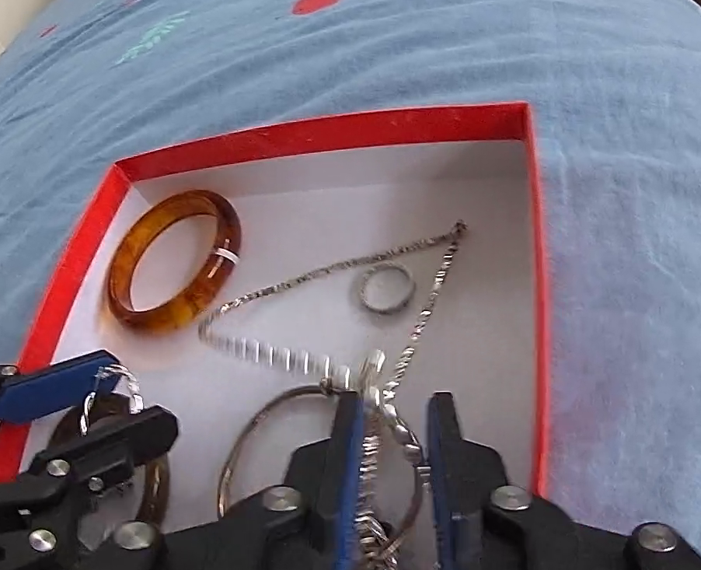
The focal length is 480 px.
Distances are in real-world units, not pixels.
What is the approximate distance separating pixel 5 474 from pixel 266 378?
0.422 feet

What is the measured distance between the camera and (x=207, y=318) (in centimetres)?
19.2

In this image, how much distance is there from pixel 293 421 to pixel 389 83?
0.182 meters

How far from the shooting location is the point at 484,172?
0.569 feet

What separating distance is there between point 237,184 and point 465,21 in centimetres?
17.9

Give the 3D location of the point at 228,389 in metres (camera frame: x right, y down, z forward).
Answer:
(-0.045, 0.039, 0.171)

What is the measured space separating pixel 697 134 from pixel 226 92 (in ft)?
0.916

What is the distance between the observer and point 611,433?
0.120 metres

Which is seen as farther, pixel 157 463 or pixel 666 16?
pixel 666 16

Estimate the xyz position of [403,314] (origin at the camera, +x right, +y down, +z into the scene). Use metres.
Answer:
(0.018, 0.010, 0.164)

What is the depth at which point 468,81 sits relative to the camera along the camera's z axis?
226 mm

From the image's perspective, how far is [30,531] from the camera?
3.43 inches

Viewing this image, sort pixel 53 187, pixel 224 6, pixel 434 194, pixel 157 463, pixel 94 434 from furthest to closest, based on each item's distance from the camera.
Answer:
pixel 224 6, pixel 53 187, pixel 434 194, pixel 157 463, pixel 94 434

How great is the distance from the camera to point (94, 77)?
0.412 m

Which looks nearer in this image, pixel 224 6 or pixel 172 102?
pixel 172 102

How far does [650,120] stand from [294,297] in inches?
7.12

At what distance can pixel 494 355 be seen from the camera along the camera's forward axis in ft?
0.472

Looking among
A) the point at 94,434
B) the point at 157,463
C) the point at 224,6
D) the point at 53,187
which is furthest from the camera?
the point at 224,6

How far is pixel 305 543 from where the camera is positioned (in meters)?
0.072

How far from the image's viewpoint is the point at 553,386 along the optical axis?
5.27 inches

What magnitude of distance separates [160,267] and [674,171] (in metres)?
0.237

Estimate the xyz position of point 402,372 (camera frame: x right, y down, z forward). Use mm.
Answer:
(17, 28, 153)

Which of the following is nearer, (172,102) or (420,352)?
(420,352)
